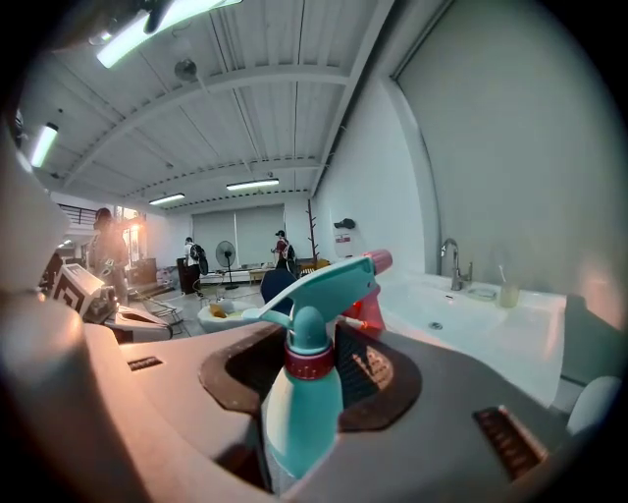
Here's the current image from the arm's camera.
The red collar at 309,363 is how far from the camera (cm)? Answer: Approximately 7.5 centimetres.
In this picture, how far from the camera is the surface at 424,165 (cm)? Answer: Approximately 81.9 centimetres.
Which one is more in the foreground, the surface at 225,205 or the surface at 197,301? Answer: The surface at 197,301 is in front.
Judging from the image, how far is the surface at 225,205 from the red collar at 309,363 (cm)? Answer: Looks like 565.3 centimetres.
Tell me if the surface at 416,169 is nearer to the camera than 42 centimetres. Return a boolean. Answer: False
Tell me the distance from the viewpoint to the surface at 447,209. Measure in cm. Answer: 74.5 centimetres.
what depth is the surface at 274,154 at
Measure in cm. Answer: Roughly 264.6 centimetres.
From the surface at 447,209, how far is the surface at 197,301 (cm)? Answer: It comes to 436.2 centimetres.
